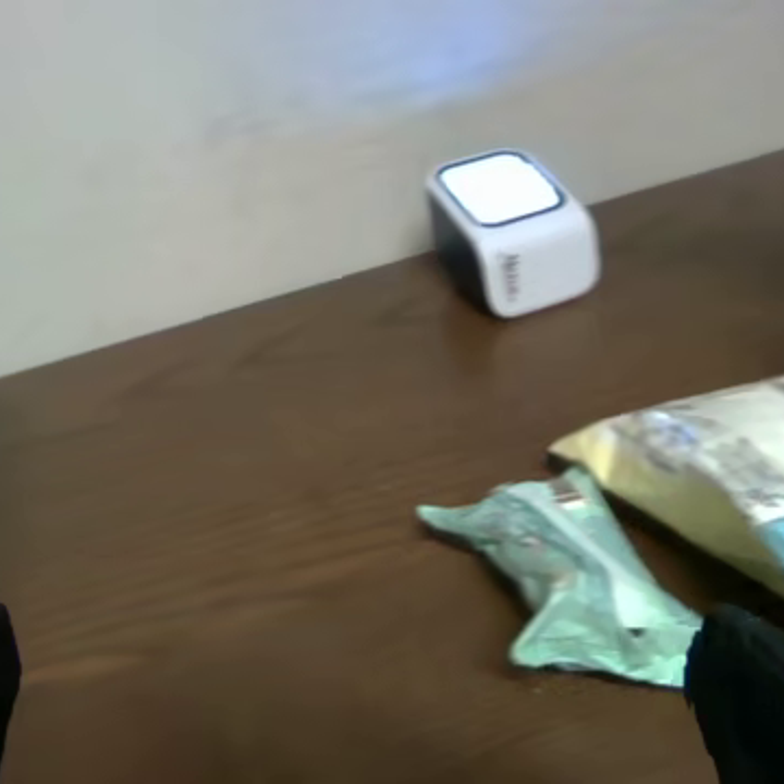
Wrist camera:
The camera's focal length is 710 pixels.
1. How far is the packet at (610, 623) in front of your fingers, counting only the direction they point? In m, please.
0.119 m.
2. How far is the white barcode scanner at (512, 229) in front of your fingers, counting only the direction they point? In m, please.
0.406 m.
3. distance left right from fingers to the packet at (610, 623)? In m, please.
Right by 0.095 m.
4. Please say if the white barcode scanner at (512, 229) is on the left or right of the tool.
Right.
